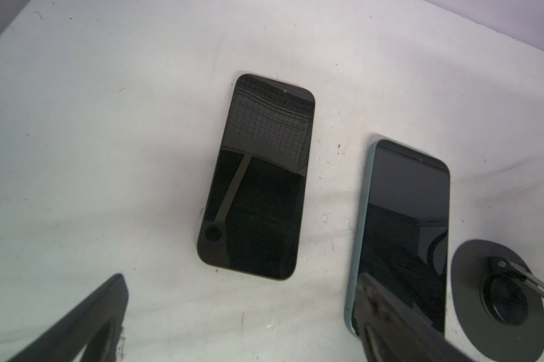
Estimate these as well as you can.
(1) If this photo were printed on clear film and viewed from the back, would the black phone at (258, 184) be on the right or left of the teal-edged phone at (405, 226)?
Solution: right
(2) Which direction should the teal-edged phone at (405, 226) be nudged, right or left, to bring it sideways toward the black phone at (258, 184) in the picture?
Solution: left
